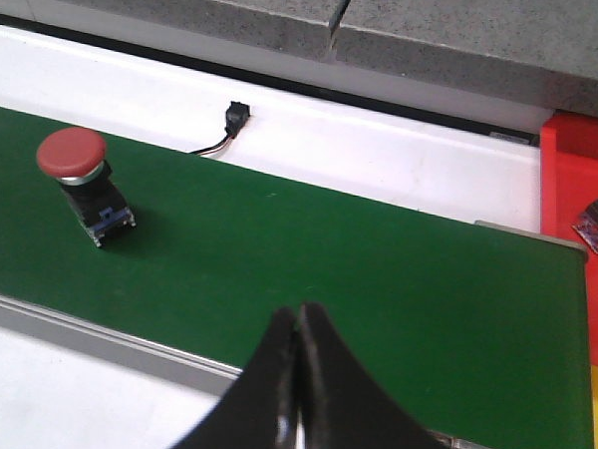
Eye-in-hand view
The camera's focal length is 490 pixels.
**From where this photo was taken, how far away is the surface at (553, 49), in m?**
0.434m

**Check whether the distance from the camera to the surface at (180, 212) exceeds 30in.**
No

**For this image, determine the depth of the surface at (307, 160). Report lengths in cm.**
47.8cm

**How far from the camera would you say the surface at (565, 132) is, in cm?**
46.9cm

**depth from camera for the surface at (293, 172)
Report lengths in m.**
0.468m

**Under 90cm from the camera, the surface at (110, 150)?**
Yes

